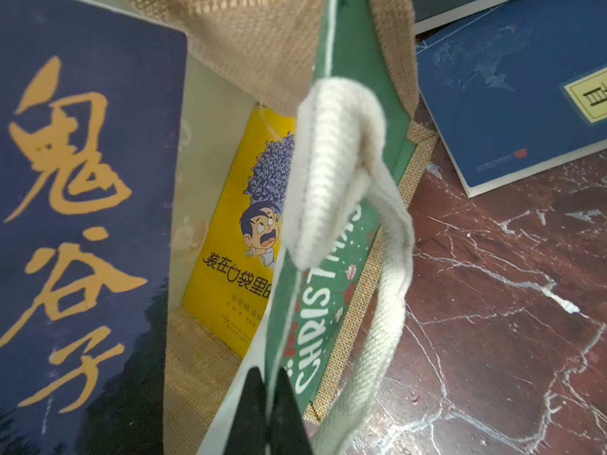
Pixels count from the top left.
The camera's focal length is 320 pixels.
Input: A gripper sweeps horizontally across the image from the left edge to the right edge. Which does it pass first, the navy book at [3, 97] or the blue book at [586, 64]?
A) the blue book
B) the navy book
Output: B)
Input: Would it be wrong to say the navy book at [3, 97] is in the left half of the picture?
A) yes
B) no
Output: B)
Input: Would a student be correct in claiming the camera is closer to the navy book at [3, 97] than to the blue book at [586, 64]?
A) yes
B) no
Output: A)
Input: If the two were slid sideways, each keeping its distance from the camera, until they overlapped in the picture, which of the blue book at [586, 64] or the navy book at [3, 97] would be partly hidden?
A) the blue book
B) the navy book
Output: A)
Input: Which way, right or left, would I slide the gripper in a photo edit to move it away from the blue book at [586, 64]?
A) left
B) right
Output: A)
